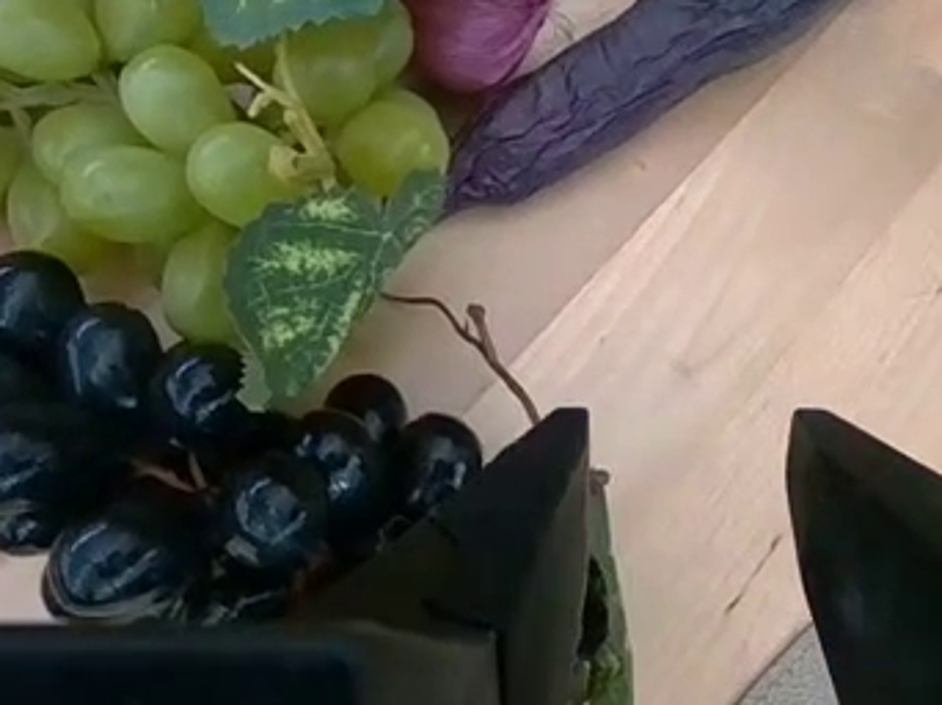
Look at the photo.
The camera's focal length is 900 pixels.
Question: If this photo were printed as a transparency, would the eggplant seen at (x=692, y=6) appear on the left or right when viewed face-up?
Answer: right

Question: With respect to the dark grapes seen at (x=152, y=436), does a leftward slide of the gripper in the camera image move it away from it or toward it?
Answer: toward it

Question: Sweeping your eyes across this photo in one direction, from which side, right or left, should you start so that the eggplant seen at (x=692, y=6) is seen before the dark grapes seen at (x=152, y=436)?
Answer: right

